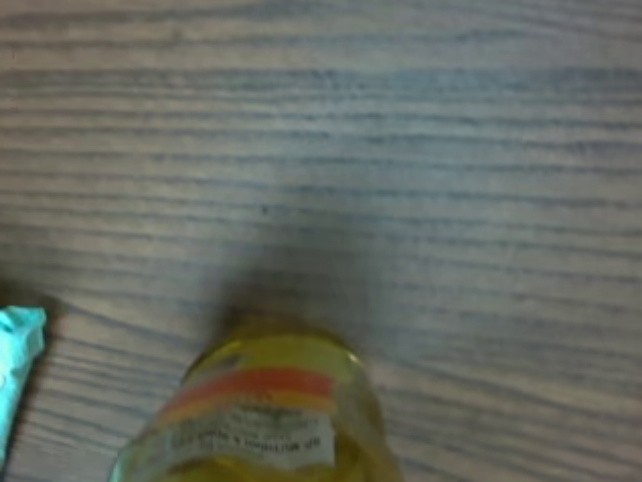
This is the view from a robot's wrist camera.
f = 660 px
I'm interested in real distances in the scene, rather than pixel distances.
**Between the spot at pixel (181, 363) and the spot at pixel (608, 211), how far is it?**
approx 16.1 centimeters

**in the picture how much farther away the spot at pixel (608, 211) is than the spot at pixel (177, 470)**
13.5 centimeters.

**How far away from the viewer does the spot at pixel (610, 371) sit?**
I'd say 23.9 centimeters.

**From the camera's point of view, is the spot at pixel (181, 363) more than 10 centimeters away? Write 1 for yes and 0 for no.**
1

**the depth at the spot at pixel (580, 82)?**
23.9 centimeters.

